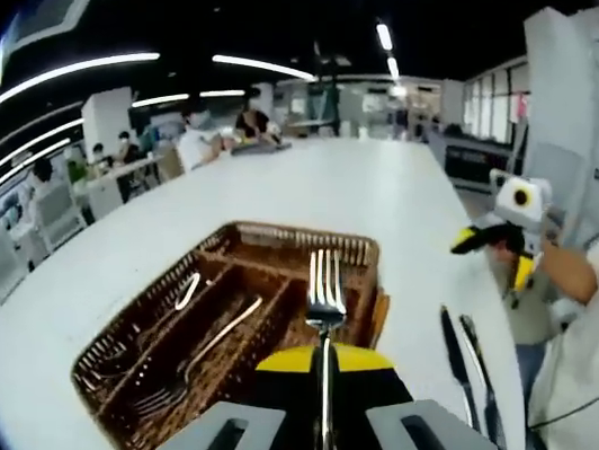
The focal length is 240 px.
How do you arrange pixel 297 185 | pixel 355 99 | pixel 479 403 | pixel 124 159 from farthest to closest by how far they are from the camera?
pixel 355 99 > pixel 124 159 > pixel 297 185 > pixel 479 403

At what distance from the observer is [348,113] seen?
480.4 cm

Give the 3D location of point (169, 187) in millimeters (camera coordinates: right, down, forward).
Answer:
(-559, -168, 914)

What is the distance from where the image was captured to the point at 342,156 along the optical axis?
107.7 centimetres

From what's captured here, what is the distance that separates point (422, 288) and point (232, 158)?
126.3 centimetres

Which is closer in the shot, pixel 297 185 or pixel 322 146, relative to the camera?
pixel 297 185

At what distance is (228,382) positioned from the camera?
0.519 feet

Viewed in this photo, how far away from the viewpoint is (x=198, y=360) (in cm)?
20.8

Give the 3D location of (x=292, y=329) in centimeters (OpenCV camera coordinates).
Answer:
(-0.9, 11.3, 24.3)

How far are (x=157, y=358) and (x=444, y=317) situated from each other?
12.55 inches

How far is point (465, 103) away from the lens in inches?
154.78

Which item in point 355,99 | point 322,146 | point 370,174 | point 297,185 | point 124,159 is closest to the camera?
point 297,185

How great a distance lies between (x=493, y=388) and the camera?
5.24 inches

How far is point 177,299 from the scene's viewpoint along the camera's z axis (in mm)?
281

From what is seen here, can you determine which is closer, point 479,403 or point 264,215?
point 479,403

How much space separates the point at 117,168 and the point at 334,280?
10.585 ft

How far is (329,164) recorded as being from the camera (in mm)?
930

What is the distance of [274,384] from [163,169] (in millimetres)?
3594

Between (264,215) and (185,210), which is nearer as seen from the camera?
(264,215)

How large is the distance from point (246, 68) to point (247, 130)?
10.393ft

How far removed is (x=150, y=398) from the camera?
155 mm

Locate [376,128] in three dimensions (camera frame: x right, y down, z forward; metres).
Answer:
(1.624, -2.119, 4.687)

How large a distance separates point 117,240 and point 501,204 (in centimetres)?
82.2
